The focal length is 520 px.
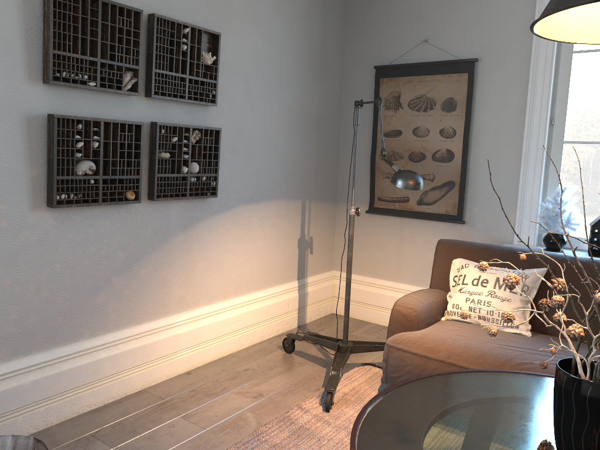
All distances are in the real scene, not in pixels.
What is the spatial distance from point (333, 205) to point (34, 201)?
2.46 metres

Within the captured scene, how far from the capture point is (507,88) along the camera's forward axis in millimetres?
3460

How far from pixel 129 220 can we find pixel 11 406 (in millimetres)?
997

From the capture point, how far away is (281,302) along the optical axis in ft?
12.4

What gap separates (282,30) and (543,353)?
2540 mm

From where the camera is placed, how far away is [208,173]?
3042mm

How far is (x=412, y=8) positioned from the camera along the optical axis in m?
3.81

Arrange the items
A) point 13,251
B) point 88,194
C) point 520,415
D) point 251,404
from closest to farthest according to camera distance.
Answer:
point 520,415 → point 13,251 → point 88,194 → point 251,404

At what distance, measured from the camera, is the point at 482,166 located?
11.8ft

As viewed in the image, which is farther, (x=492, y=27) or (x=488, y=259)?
(x=492, y=27)

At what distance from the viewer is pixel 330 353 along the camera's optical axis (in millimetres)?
3486

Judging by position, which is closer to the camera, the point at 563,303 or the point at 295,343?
the point at 563,303

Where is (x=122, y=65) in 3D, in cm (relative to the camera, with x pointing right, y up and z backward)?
(-86, 75, -251)

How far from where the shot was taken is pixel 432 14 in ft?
12.2

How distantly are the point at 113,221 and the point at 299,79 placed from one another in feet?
5.84

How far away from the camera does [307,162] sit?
3.93 m

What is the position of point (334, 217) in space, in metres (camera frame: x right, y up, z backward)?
(0.29, 0.04, -4.33)

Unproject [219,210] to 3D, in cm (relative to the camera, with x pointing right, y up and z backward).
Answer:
(-50, 7, -323)

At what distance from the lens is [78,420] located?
8.19 ft

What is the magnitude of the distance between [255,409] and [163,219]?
113 centimetres

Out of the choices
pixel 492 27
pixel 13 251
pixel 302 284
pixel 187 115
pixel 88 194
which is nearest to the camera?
pixel 13 251

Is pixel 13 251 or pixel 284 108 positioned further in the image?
pixel 284 108

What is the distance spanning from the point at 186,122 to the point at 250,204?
75cm
